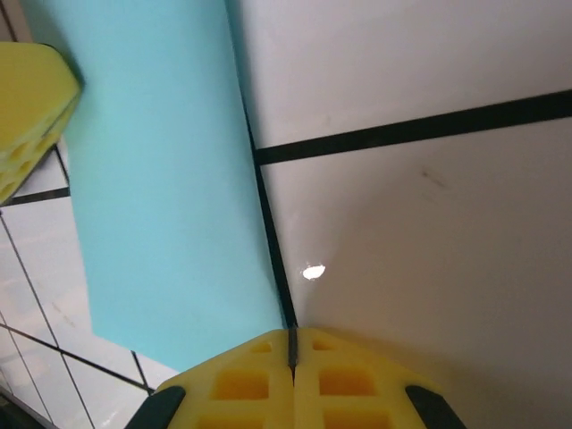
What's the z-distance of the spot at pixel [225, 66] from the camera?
about 0.082 m
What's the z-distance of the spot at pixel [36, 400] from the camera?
about 0.321 m
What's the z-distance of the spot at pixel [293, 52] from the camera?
about 0.072 m
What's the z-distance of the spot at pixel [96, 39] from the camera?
about 0.105 m
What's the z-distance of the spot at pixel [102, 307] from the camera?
about 0.165 m
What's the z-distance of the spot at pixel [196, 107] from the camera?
about 0.092 m
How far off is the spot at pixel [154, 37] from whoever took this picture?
about 0.092 m
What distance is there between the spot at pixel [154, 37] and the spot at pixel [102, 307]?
about 0.126 m
